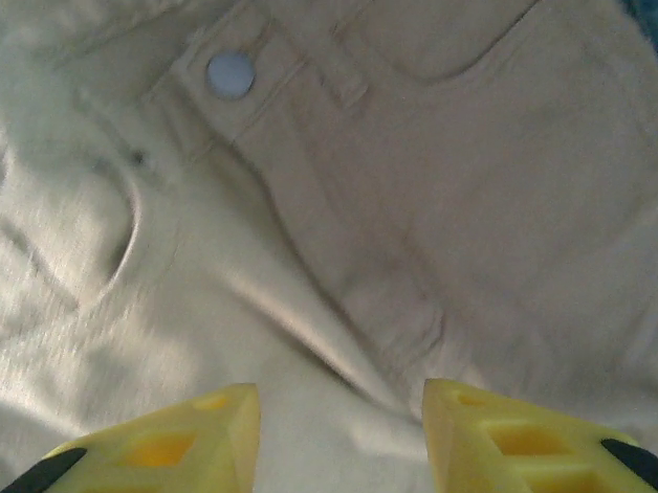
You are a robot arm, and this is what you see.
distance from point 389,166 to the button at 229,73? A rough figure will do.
0.08 meters
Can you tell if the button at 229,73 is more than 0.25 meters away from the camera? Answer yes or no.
no
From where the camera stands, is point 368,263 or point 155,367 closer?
point 155,367
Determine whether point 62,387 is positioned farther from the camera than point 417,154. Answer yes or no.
no
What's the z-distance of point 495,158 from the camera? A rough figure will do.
0.21 meters
